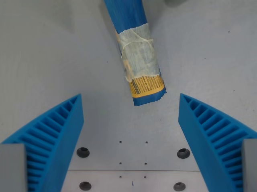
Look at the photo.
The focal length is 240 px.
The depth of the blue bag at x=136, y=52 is 25 centimeters.
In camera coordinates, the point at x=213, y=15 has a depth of 27 centimeters.
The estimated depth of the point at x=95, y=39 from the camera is 28 centimeters.
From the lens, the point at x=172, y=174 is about 36 centimeters away.
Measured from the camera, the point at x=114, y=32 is 27 centimeters away.
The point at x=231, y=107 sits 31 centimeters from the camera.
